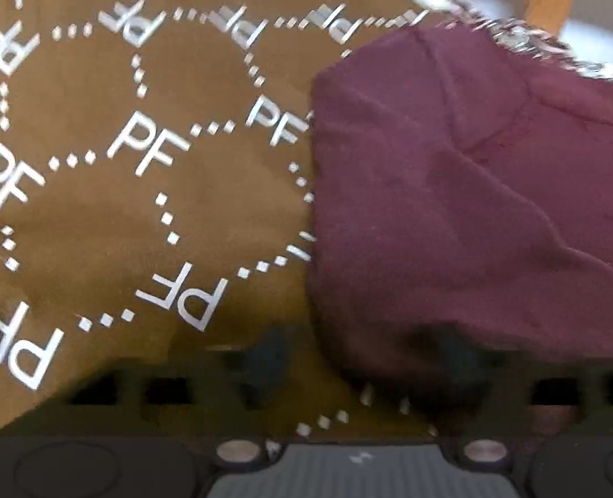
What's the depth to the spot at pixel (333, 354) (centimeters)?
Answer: 17.4 centimeters.
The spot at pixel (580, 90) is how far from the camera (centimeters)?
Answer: 25.6 centimeters.
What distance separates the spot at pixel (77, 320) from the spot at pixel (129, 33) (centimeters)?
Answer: 14.8 centimeters.
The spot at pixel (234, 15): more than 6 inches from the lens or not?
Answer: Yes.
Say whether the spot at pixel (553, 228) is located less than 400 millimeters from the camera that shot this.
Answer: Yes.
